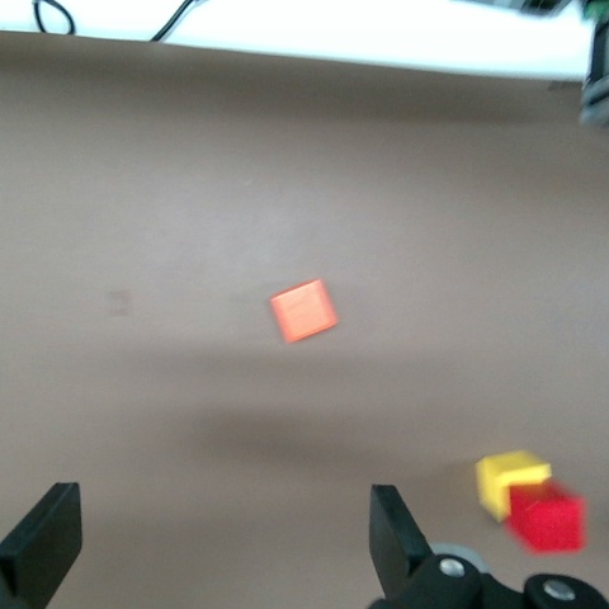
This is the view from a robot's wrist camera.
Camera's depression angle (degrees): 84°
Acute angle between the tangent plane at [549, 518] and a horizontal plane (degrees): 8°
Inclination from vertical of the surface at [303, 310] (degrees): 88°
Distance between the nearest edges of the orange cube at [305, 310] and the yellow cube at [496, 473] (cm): 22.8 centimeters
